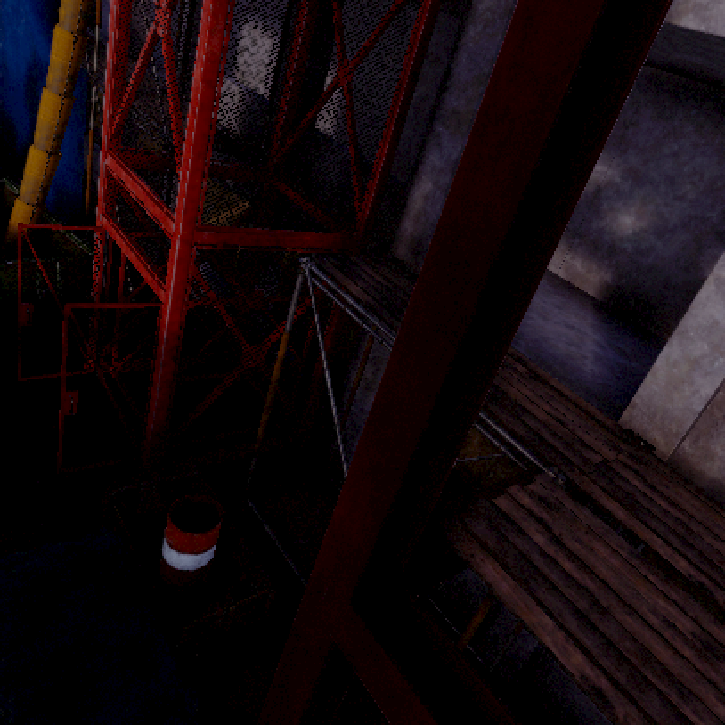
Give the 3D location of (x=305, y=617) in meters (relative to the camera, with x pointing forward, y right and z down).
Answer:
(3.43, -0.32, 1.53)

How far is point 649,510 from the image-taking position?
440 centimetres

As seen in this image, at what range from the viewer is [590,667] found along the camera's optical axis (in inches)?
117

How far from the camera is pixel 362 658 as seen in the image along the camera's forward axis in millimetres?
3016

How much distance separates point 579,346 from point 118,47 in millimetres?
7176

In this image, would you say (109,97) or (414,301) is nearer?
(414,301)

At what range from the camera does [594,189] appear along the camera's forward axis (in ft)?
32.6

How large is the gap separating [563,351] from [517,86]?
5.97m

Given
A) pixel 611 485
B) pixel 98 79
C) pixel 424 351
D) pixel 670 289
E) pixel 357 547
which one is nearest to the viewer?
pixel 424 351

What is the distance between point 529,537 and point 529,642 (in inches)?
161

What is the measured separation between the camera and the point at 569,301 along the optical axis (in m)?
9.43

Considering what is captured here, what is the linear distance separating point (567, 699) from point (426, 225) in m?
6.28

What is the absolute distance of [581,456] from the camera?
4.75 m

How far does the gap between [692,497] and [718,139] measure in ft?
20.8

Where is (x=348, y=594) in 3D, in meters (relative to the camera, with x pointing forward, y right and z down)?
(3.06, -0.06, 1.24)

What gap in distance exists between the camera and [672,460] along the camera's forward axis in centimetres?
549

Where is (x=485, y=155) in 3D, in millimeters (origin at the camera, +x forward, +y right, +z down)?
(2074, 462, -758)

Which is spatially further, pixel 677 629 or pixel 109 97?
pixel 109 97

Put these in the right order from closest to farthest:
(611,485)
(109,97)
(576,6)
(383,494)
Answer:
(576,6) < (383,494) < (611,485) < (109,97)

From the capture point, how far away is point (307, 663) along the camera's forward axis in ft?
11.4

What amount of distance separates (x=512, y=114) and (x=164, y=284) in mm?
6071

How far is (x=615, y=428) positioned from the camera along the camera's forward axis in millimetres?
5386
